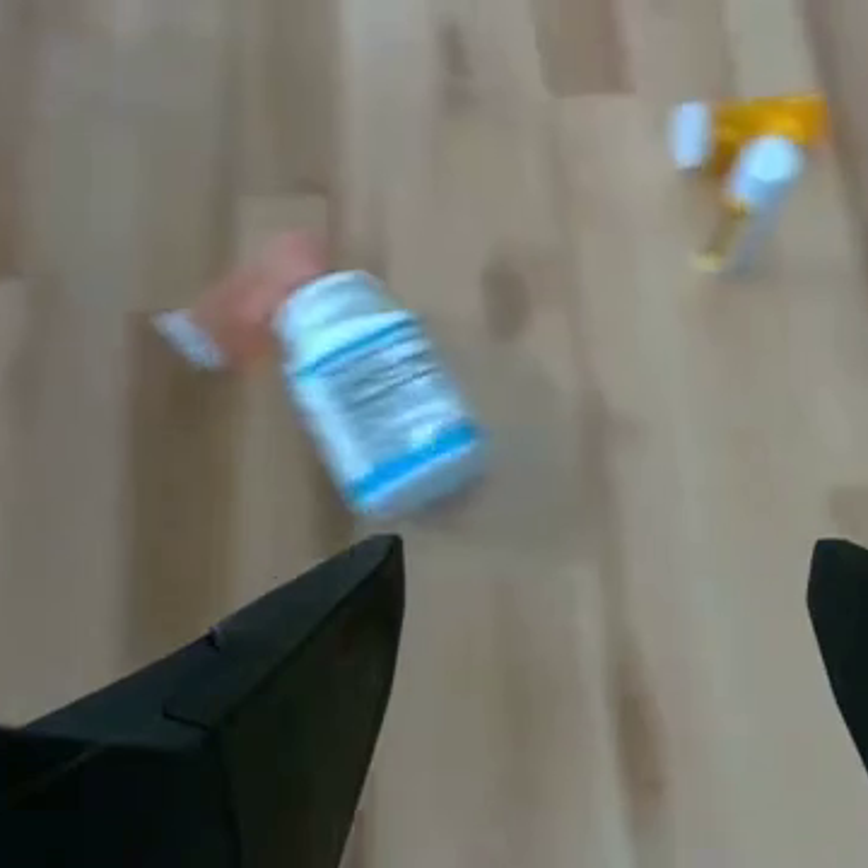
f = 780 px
After turning this image 90 degrees to the left, is the white cap at <688, 116> in the top or bottom half?
top
If the white cap at <688, 116> tows the white bottle at <394, 430> behind it, which way is the pair heading in the image, right or left?
right
Compared with the white cap at <688, 116>, does the white bottle at <394, 430> have more room between it and the photo's top edge?
yes
